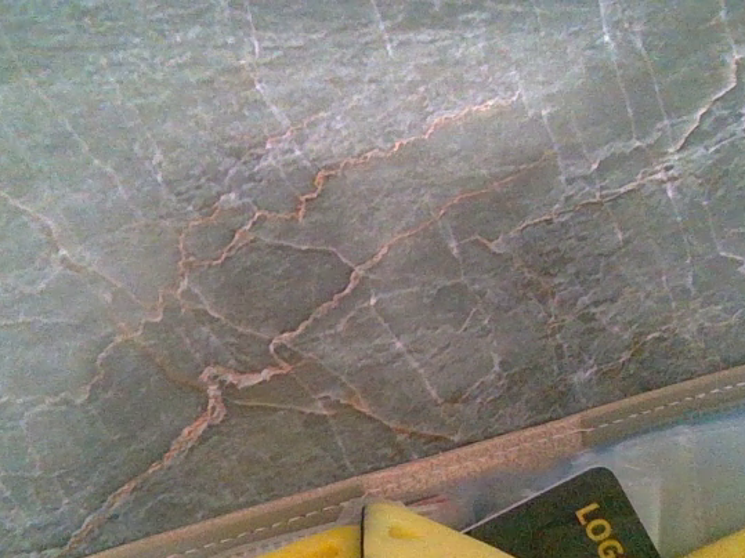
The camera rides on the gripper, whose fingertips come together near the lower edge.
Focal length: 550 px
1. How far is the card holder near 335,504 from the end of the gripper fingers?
0.7cm
